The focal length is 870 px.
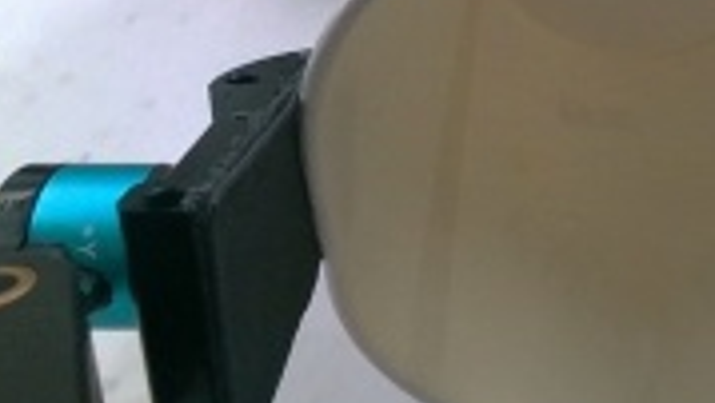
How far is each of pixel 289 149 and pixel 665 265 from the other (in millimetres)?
43

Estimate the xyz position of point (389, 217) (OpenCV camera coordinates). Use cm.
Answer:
(0.4, 0.2, 9.9)

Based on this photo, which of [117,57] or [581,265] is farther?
[117,57]

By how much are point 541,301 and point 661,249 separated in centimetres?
1.5

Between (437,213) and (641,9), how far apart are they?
0.105 ft

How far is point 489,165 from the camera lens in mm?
93

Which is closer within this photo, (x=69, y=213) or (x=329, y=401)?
(x=69, y=213)

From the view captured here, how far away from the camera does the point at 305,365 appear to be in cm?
23.3

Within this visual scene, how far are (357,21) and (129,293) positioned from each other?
0.03 meters

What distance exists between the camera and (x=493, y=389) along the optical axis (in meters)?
0.10

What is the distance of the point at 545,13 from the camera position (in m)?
0.08

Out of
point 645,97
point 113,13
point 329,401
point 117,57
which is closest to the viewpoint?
point 645,97

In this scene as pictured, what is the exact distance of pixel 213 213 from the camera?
3.09 inches

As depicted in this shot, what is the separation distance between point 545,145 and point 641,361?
0.090ft

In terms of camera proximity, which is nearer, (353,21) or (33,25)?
(353,21)

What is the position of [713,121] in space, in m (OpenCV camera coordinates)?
(0.036, -0.008, 0.084)

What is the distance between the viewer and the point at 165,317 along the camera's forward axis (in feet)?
0.27

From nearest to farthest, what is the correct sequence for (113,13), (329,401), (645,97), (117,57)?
(645,97), (329,401), (117,57), (113,13)

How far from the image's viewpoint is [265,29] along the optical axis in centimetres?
34.7

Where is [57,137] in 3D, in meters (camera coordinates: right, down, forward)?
(-0.093, -0.021, 0.295)

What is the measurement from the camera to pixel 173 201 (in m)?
0.08

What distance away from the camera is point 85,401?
0.210 ft
